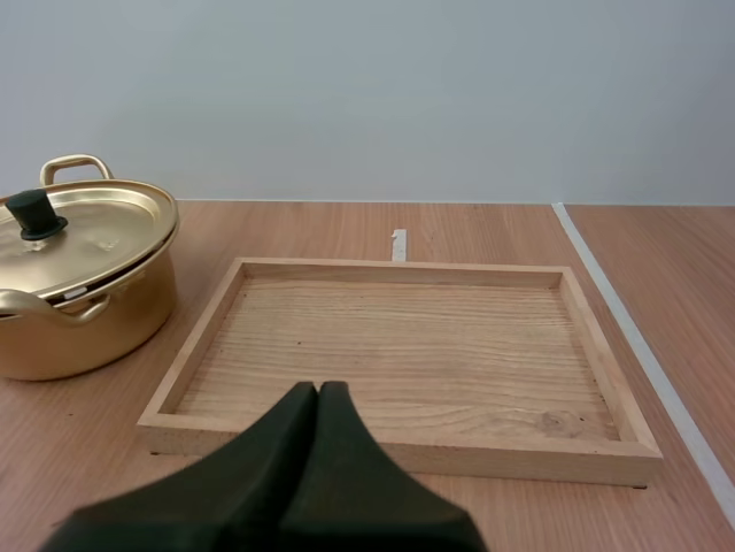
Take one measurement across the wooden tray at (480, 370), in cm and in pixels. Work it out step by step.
Physical span: about 26.0 cm
Opposite edges: (180, 350), (624, 378)
Span in pixels = sqrt((624 - 180)^2 + (378 - 350)^2) = 445 px
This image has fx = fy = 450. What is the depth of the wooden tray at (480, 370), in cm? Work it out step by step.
Distance = focal length * physical span / span in pixels = 450 * 26.0 / 445 = 26.3 cm
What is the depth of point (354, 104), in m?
0.424
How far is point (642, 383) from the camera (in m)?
0.274
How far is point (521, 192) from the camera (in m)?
0.465
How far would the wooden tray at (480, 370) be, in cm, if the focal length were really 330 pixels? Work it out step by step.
Distance = focal length * physical span / span in pixels = 330 * 26.0 / 445 = 19.3 cm
